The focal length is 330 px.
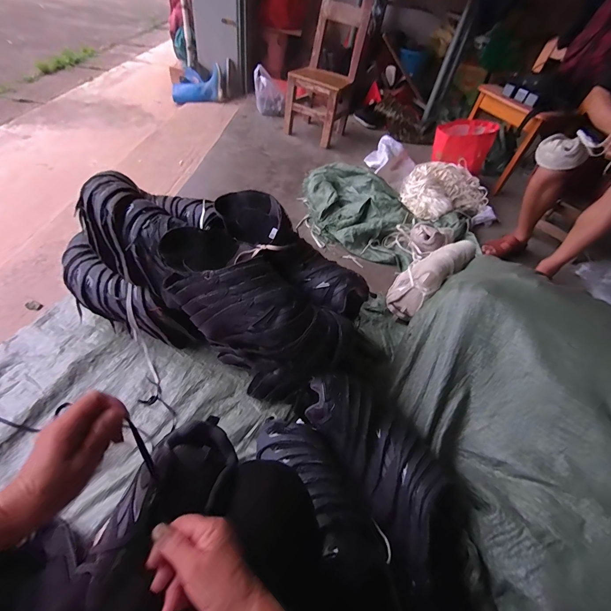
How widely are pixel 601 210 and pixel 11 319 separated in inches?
77.98

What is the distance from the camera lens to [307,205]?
5.156 feet

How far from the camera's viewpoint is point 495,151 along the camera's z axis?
219.4 cm

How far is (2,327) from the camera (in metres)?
0.956

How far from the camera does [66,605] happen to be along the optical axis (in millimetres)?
346

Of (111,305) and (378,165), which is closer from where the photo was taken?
(111,305)

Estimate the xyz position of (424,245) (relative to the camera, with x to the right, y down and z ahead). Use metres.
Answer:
(0.510, -0.258, 1.397)

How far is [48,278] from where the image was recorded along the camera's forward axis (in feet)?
3.605

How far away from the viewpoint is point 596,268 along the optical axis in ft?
4.136

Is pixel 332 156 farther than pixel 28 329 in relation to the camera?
Yes

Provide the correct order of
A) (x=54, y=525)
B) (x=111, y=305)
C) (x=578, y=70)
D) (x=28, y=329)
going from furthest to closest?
1. (x=578, y=70)
2. (x=28, y=329)
3. (x=111, y=305)
4. (x=54, y=525)

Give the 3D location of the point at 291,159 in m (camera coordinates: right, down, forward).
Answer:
(-0.082, -0.867, 1.936)

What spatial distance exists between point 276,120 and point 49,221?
165.3 centimetres

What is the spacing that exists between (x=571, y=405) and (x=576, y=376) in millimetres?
68

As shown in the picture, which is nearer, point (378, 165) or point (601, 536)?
point (601, 536)

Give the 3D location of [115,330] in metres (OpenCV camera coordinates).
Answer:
(-0.560, 0.074, 0.965)

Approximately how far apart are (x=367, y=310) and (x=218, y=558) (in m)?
0.949

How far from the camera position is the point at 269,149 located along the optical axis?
6.547 feet

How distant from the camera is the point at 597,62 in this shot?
1.585 metres

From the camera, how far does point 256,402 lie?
2.968 feet

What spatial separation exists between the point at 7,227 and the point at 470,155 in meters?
2.225

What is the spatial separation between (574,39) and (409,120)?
3.009 feet

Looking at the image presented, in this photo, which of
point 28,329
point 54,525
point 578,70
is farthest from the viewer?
point 578,70
